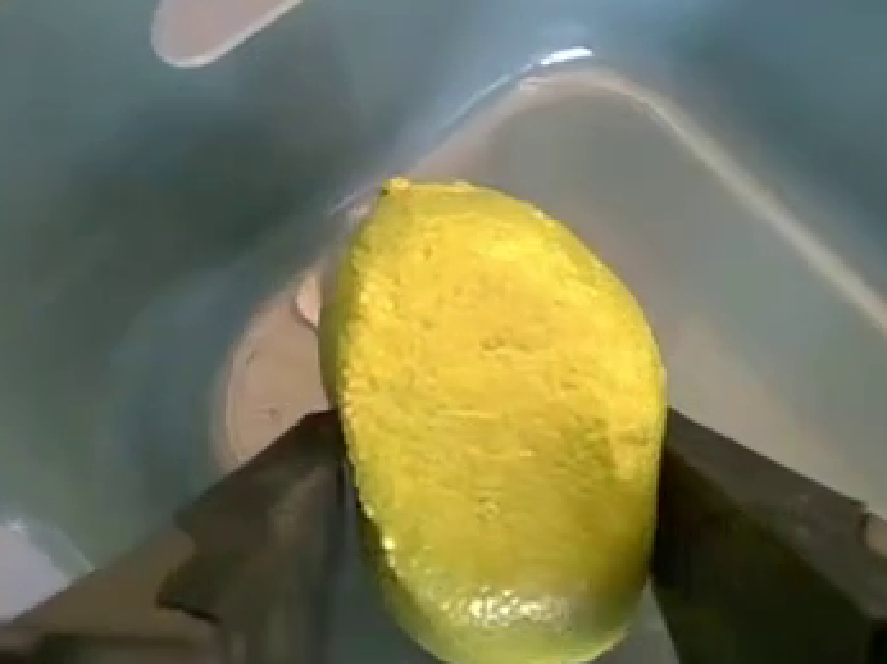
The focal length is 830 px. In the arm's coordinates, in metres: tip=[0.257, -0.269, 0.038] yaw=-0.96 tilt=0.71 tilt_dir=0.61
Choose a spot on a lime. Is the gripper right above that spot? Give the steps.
Lime: at (496, 421)
Spot straight below the gripper: (477, 454)
Offset right in the picture ≈ 0.000 m
Offset up in the picture ≈ 0.000 m
Picture right, in the arm's axes = (cos(yaw), sin(yaw)) = (cos(-0.96), sin(-0.96)) = (0.574, -0.819)
Picture up, in the arm's axes = (-sin(yaw), cos(yaw)) = (0.819, 0.574)
Move = offset right × picture right + offset up × picture up = 0.000 × (0.574, -0.819) + 0.000 × (0.819, 0.574) = (0.000, 0.000) m
Goal = tip + move = (0.257, -0.269) + (0.000, 0.000) = (0.257, -0.269) m
Distance to move = √(0.000² + 0.000²) = 0.000 m
Lined up (within 0.02 m)? 0.000 < 0.02, so yes
